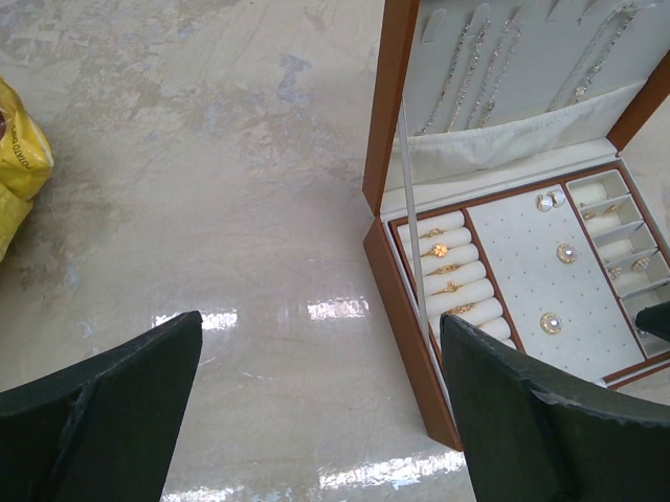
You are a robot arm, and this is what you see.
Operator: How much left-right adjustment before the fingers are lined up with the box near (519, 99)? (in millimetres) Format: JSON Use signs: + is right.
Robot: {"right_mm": 130}
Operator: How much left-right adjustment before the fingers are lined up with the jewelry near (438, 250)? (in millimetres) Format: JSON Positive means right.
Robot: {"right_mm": 80}
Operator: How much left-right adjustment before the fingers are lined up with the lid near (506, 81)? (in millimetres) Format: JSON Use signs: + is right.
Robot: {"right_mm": 113}
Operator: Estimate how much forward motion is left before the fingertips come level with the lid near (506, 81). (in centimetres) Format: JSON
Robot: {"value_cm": 17.1}
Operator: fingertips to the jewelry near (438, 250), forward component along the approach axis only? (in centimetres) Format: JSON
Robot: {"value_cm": 12.1}
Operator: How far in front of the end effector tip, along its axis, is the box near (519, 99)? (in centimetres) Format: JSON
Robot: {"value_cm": 17.9}
